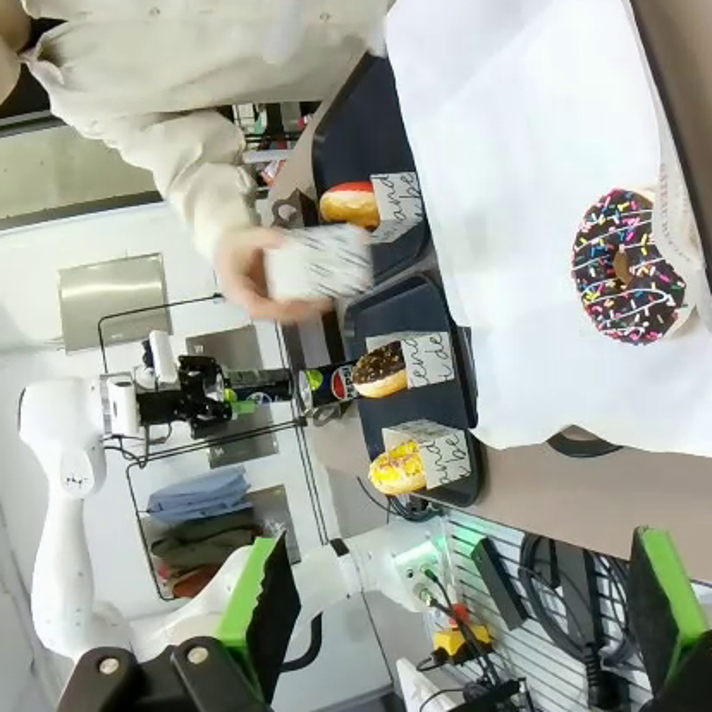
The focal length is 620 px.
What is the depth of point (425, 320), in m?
0.689
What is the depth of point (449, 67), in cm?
48.2
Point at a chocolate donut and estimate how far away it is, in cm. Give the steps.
Position in the image: (632, 289)
Edge pixels: (597, 205), (653, 342)
Span in pixels = √((653 − 597)² + (342 − 205)²) = 148 px
Actual span ≈ 8.6 cm
Depth = focal length × actual span ÷ span in pixels = 620 × 8.6 ÷ 148 = 36.0 cm
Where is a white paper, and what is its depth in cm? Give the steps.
Position in the image: (429, 355)
Edge pixels: (411, 332), (411, 386)
Span in pixels = 386 − 332 = 54 px
Actual span ≈ 5.6 cm
Depth = focal length × actual span ÷ span in pixels = 620 × 5.6 ÷ 54 = 64.3 cm
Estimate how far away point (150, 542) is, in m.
3.558
